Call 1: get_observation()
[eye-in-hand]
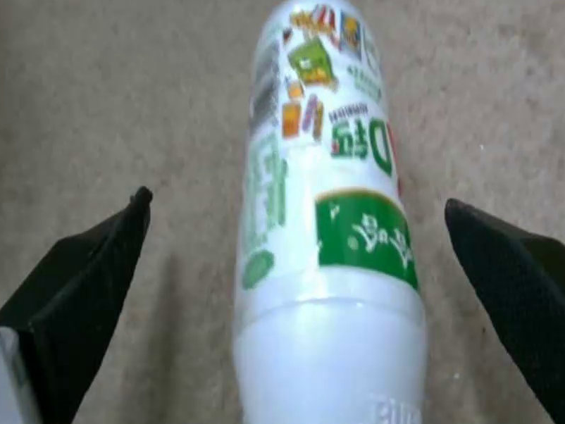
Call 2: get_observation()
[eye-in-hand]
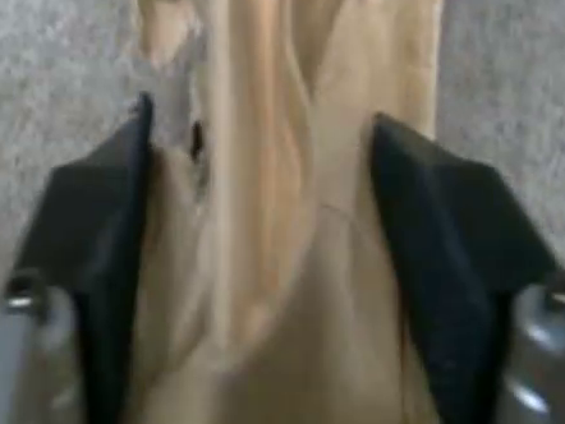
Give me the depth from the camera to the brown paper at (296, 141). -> 13.2 centimeters
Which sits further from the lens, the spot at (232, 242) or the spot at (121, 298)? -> The spot at (232, 242)
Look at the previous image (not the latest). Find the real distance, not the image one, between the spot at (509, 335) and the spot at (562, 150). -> 10.5 centimeters
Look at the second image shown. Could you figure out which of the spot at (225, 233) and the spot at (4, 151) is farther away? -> The spot at (4, 151)
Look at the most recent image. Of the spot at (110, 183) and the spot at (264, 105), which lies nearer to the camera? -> The spot at (110, 183)
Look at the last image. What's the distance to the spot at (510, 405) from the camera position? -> 9.3 centimeters
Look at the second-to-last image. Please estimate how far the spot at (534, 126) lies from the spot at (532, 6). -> 5.9 centimeters
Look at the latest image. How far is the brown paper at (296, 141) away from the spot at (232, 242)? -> 2.5 centimeters
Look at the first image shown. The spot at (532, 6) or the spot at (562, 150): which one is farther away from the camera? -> The spot at (532, 6)
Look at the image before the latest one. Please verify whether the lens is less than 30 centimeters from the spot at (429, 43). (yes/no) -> Yes
